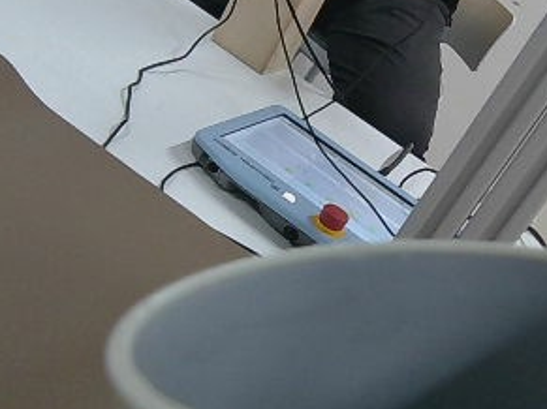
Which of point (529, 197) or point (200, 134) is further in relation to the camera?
point (200, 134)

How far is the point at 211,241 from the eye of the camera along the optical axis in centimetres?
60.8

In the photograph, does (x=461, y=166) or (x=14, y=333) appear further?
(x=461, y=166)

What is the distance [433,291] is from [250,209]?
73.7 cm

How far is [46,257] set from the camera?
511mm

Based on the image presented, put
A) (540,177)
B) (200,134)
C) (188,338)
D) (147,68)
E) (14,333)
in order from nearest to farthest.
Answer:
(188,338), (14,333), (540,177), (200,134), (147,68)

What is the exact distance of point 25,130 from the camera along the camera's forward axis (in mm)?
611

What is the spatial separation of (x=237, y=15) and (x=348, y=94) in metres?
0.297

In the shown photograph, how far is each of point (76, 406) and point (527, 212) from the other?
267 mm

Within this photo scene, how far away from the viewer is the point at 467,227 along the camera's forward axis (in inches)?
20.14

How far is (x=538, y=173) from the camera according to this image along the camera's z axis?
486 millimetres

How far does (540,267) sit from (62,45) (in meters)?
0.923

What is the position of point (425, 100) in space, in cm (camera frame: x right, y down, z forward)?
(26.0, -17.8, 146.4)

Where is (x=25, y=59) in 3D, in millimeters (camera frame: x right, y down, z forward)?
(-259, -153, 934)

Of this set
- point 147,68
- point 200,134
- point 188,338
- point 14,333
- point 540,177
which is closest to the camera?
point 188,338

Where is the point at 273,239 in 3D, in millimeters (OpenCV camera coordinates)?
(0, 34, 863)

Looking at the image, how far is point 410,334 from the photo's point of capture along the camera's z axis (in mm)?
156

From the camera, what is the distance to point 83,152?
2.040 feet

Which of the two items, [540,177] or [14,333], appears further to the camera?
[540,177]

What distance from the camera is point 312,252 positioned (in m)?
0.150

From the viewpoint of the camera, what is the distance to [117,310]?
1.645 ft

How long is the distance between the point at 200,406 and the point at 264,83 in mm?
1092

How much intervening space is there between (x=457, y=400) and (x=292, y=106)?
1.045m
